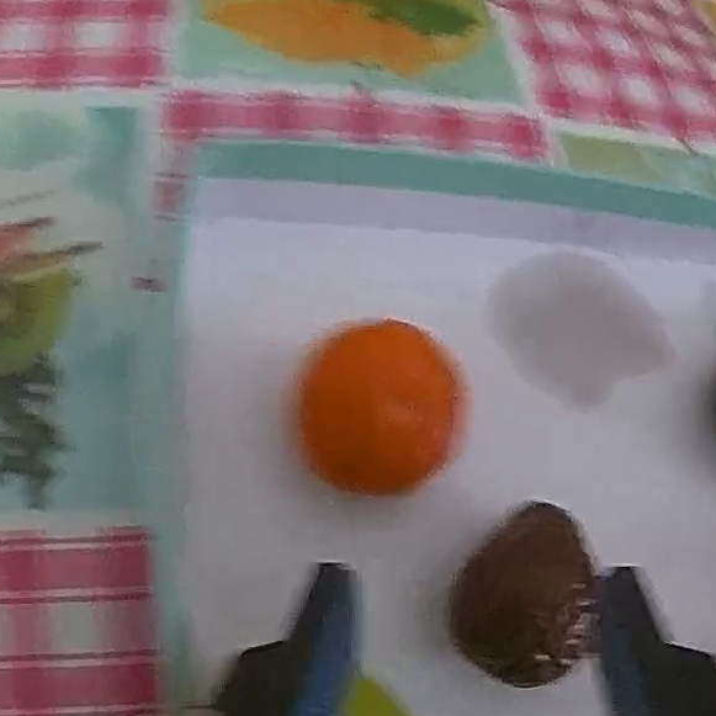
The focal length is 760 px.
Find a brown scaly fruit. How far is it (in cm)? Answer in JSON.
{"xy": [524, 609], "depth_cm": 15.3}
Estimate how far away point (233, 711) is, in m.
0.075
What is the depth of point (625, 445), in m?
0.212
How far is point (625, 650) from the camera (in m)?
0.102
